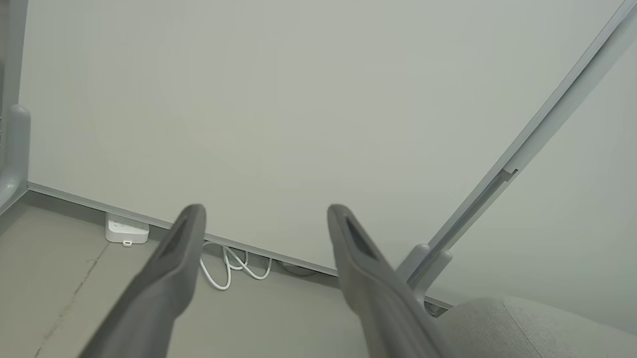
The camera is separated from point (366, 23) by 0.60 m.
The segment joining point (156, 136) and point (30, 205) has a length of 0.36 m.
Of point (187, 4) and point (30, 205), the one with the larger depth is point (30, 205).
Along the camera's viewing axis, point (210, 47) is 0.56 m out.
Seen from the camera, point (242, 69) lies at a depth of 0.59 m.
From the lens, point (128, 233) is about 0.70 m away.
